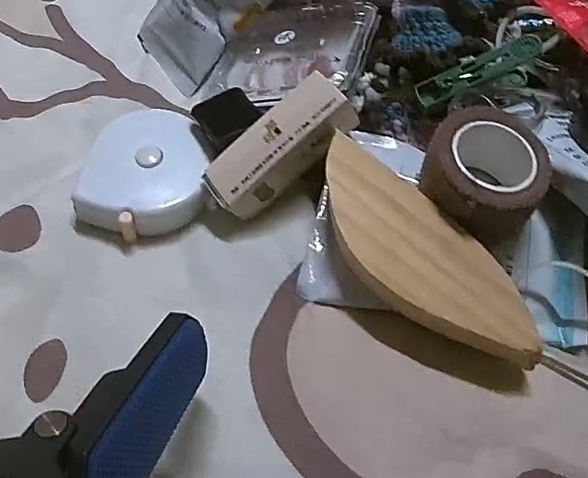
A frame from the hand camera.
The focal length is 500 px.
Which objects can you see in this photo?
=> There is a white rounded case with a button, a pale carton, a leaf-shaped wooden piece, a brown roll of tape, a green clip and a clear plastic container.
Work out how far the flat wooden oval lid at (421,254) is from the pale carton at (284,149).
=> approx. 6.0 centimetres
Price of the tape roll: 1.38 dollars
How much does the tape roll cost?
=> The tape roll costs 1.38 dollars.
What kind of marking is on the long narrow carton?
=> It has small dark printed text and symbols.
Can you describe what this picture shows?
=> A blue and black gripper finger reaches over a patterned cloth where a cluttered pile of small household items is lying.
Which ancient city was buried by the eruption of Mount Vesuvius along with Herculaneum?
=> Pompeii
